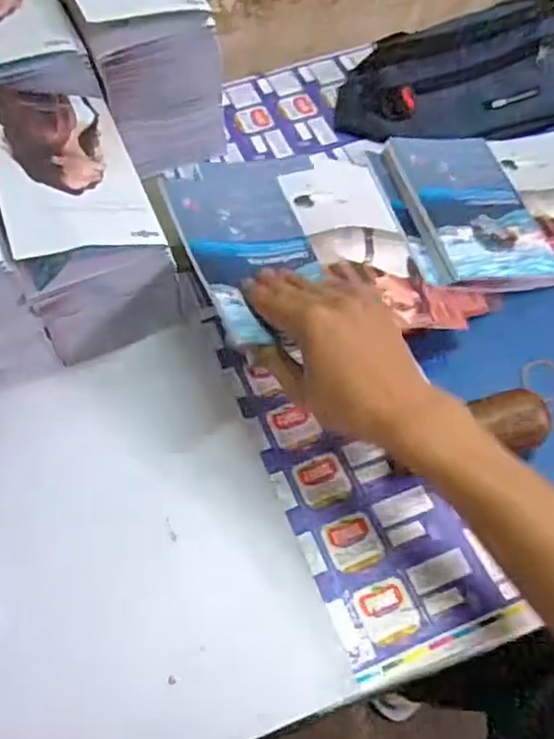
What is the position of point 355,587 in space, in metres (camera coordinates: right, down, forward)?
(0.051, 0.144, 0.431)

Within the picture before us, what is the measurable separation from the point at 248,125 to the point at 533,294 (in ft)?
1.083

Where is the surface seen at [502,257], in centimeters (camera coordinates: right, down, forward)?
(18.5, -9.3, 54.9)

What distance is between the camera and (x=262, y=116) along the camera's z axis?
68.1 centimetres

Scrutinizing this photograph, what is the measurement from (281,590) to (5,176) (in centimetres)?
33.8

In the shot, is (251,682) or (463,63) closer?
(251,682)

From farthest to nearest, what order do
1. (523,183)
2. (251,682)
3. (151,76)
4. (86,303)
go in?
1. (523,183)
2. (151,76)
3. (86,303)
4. (251,682)

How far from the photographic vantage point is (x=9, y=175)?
43.9 cm

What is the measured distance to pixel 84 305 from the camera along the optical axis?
461 millimetres

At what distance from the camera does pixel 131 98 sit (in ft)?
1.829

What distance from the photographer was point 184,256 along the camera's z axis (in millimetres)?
473

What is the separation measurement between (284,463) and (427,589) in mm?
128

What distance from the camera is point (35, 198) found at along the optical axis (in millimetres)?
430

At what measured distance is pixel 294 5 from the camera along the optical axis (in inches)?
29.74

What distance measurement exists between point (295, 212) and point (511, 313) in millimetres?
195

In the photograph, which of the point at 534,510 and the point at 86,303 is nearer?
the point at 534,510

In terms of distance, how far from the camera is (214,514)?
45.8 centimetres

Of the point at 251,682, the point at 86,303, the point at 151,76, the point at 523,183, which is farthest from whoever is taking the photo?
the point at 523,183

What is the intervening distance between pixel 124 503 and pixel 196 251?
190 millimetres

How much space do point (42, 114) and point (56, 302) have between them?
0.155 m

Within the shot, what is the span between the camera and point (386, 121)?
64.8 cm

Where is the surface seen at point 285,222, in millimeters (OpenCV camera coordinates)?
(7, -117, 519)

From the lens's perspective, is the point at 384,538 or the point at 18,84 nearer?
the point at 384,538
